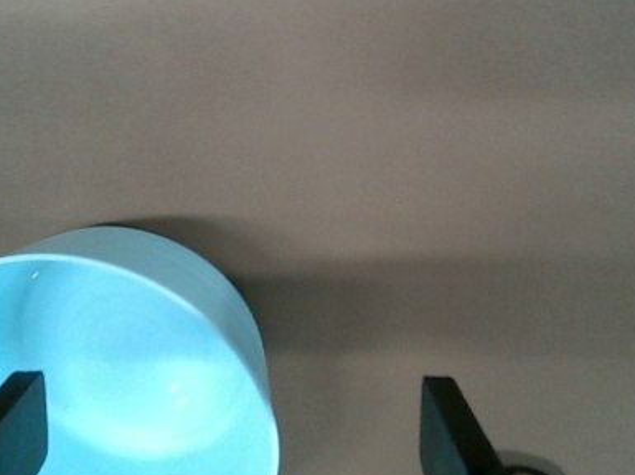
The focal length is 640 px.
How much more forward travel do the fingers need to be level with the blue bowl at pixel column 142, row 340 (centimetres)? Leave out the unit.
6.0

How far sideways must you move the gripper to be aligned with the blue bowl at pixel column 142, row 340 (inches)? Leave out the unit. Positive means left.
1.5

